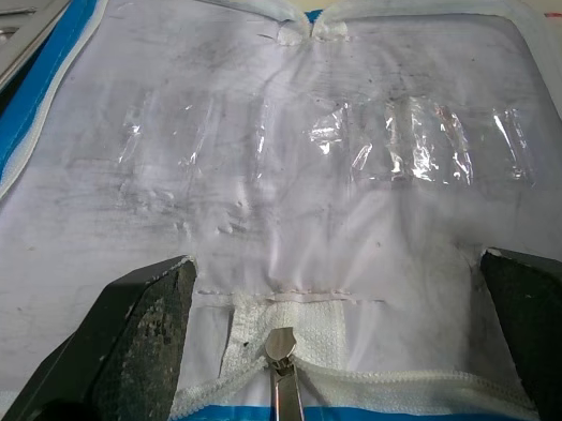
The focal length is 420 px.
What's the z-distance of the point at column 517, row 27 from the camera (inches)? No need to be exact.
Approximately 6 inches.

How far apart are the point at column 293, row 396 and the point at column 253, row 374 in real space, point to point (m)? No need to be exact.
Approximately 0.01 meters.

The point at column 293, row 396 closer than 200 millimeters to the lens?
Yes.

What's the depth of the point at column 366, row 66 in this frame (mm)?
Approximately 151 millimeters.

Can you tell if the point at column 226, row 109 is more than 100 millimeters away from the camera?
Yes.

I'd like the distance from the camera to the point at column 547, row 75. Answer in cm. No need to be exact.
Approximately 14 centimeters.

